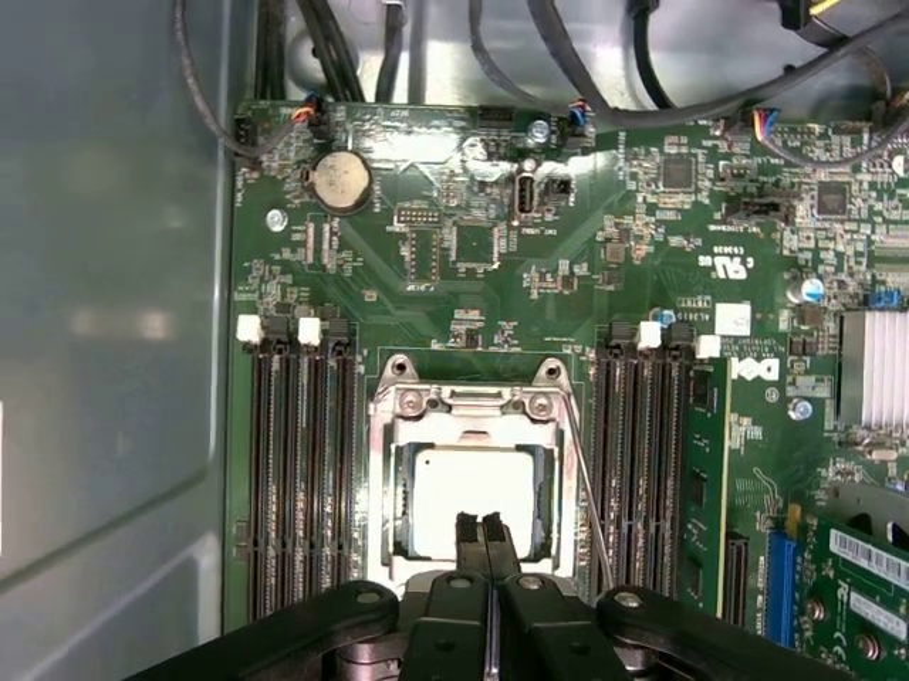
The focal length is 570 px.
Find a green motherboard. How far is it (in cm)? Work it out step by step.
Location: (658, 283)
Edges: (230, 363), (840, 402)
Size in pixels = sqrt((840 - 230)^2 + (402 - 363)^2) = 611 px
Real size ≈ 22.8 cm
Depth = focal length * real size / size in pixels = 570 * 22.8 / 611 = 21.3 cm
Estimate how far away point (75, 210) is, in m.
0.12
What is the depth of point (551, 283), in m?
0.21
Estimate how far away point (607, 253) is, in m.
0.21
